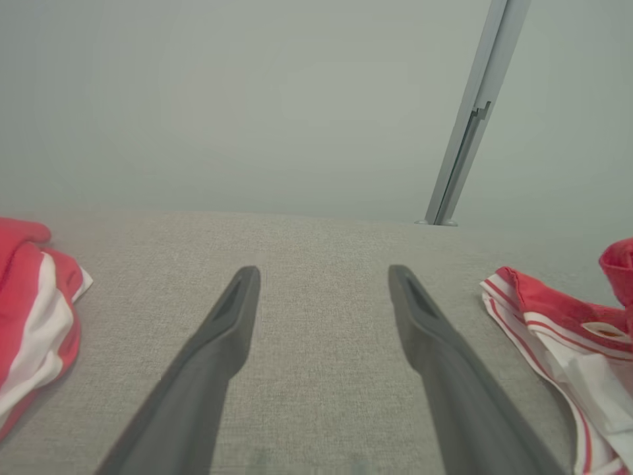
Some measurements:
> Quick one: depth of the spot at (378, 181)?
approximately 68.1 centimetres
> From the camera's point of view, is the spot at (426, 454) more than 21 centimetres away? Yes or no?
no
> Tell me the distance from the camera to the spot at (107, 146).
approximately 59.7 centimetres
